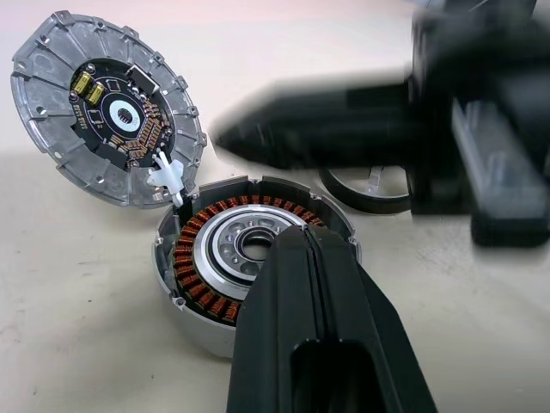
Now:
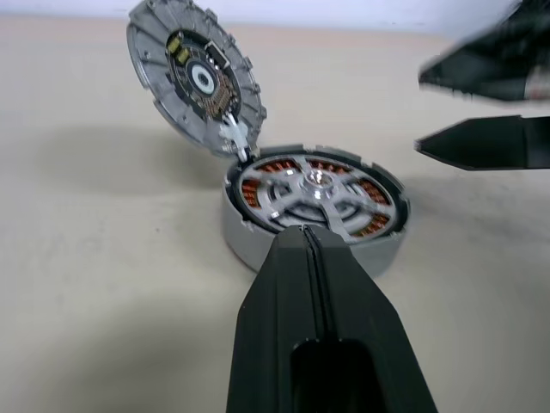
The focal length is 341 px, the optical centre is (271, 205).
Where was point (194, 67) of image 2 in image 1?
[112, 103]
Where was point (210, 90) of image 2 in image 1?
[136, 126]
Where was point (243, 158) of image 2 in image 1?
[179, 203]
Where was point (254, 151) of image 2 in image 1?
[192, 192]
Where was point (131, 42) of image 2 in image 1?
[18, 96]
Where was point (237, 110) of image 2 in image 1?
[170, 145]
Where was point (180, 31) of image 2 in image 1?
[89, 63]
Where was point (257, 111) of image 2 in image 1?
[195, 139]
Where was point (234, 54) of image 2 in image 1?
[163, 74]
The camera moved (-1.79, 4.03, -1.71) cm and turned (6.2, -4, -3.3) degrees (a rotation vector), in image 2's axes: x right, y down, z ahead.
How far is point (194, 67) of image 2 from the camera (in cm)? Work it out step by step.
Match in image 1: (112, 103)
Lens distortion: small
Without the rotation = (112, 103) rotated by (-6.2, 4, 3.3) degrees = (149, 137)
Disparity in y = 137 - 67 = 70 px
Pixels from centre = 137 - 205 = -68 px
Depth = (focal length * move down - pixels from centre * move ahead) / disparity = (341 * 4.03 - (-68) * (-1.71)) / 70 = (1374.23 - 116.28) / 70 = 1257.95 / 70 = 18.0 cm
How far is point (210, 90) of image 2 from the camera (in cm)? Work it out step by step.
Match in image 1: (136, 126)
Lens distortion: small
Without the rotation = (136, 126) rotated by (-6.2, 4, 3.3) degrees = (169, 159)
Disparity in y = 159 - 90 = 69 px
Pixels from centre = 159 - 205 = -46 px
Depth = (focal length * move down - pixels from centre * move ahead) / disparity = (341 * 4.03 - (-46) * (-1.71)) / 69 = (1374.23 - 78.66) / 69 = 1295.57 / 69 = 18.8 cm
